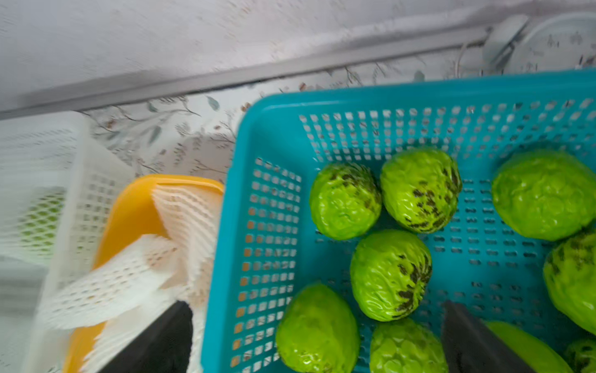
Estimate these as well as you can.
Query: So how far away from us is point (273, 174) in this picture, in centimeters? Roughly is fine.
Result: approx. 27cm
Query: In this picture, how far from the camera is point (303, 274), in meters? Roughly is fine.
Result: approx. 0.30m
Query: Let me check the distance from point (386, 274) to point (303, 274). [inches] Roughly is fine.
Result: approx. 4in
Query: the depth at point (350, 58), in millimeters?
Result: approx. 359mm
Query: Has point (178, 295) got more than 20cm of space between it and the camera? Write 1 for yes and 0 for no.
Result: 1
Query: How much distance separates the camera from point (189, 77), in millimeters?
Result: approx. 436mm
